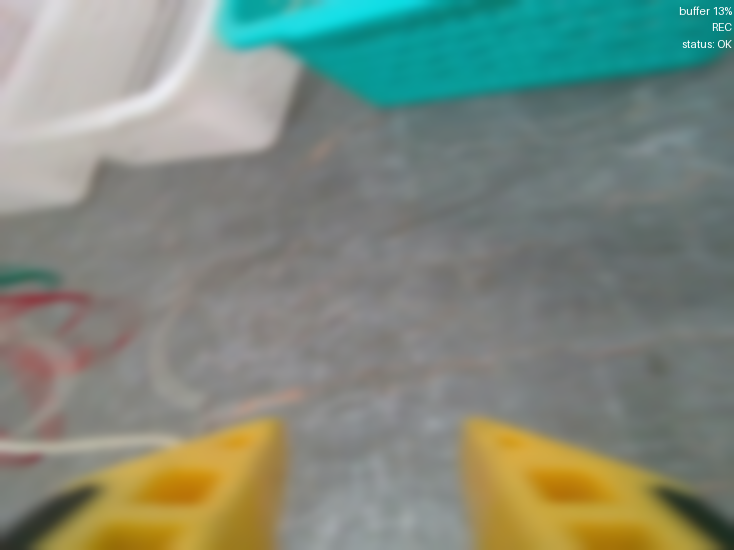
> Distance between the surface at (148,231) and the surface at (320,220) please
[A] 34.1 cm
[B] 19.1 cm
[B]
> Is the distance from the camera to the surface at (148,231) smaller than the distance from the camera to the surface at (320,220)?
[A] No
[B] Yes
[A]
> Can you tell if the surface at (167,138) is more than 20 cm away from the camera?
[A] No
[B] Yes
[B]
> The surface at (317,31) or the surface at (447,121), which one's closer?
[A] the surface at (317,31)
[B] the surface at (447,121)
[A]
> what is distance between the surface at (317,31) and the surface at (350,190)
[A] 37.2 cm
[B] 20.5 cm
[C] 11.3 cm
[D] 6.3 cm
[C]
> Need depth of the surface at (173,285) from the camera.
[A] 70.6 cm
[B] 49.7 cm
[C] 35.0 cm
[C]
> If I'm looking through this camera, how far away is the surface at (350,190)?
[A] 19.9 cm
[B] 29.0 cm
[B]
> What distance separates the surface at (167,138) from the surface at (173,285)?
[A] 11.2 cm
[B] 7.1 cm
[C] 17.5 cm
[A]
